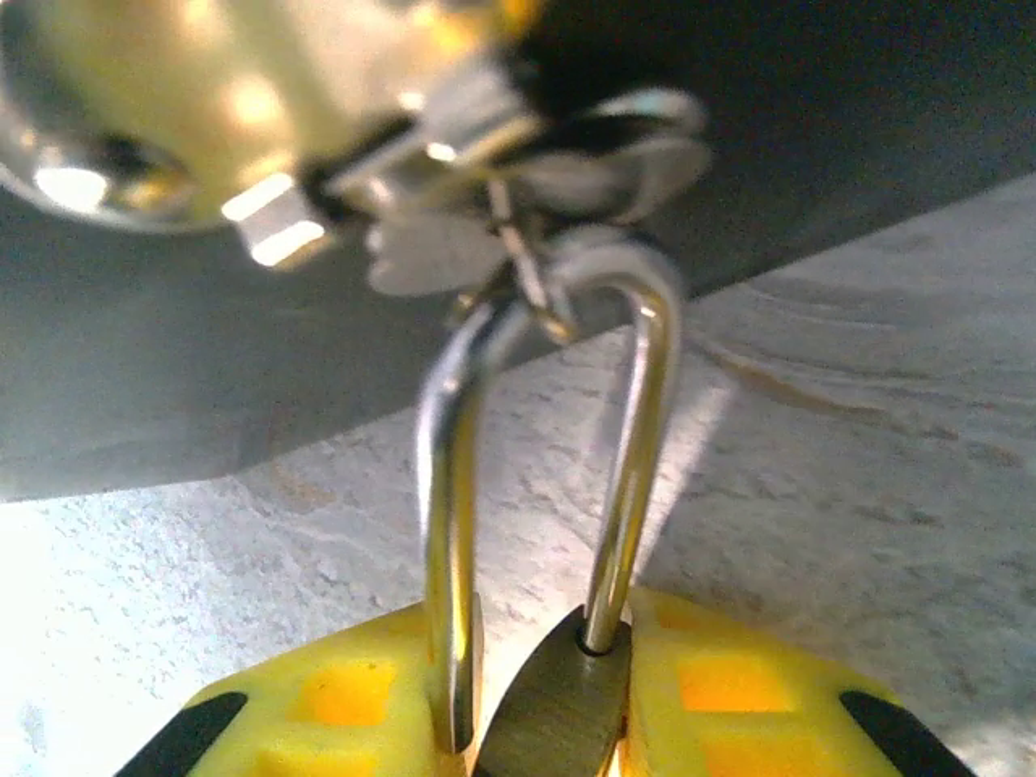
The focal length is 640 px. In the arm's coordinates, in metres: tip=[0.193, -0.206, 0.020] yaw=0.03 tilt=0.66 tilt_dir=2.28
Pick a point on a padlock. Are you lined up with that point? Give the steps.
Padlock: at (549, 737)
Going straight down, the gripper lands at: (559, 612)
Error right in the image ≈ 0.012 m
Error up in the image ≈ -0.004 m
Image right, in the arm's axes = (cos(yaw), sin(yaw)) = (cos(0.03), sin(0.03)) = (1.000, 0.030)
Image up, in the arm's axes = (-sin(yaw), cos(yaw)) = (-0.030, 1.000)
Move = error right × image right + error up × image up = 0.012 × (1.000, 0.030) + (-0.004) × (-0.030, 1.000) = (0.012, -0.004) m
Target = tip + move = (0.193, -0.206) + (0.012, -0.004) = (0.205, -0.210) m
Length of the move = √(0.012² + (-0.004)²) = 0.013 m
Lined up (within 0.02 m)? 0.013 < 0.02, so yes
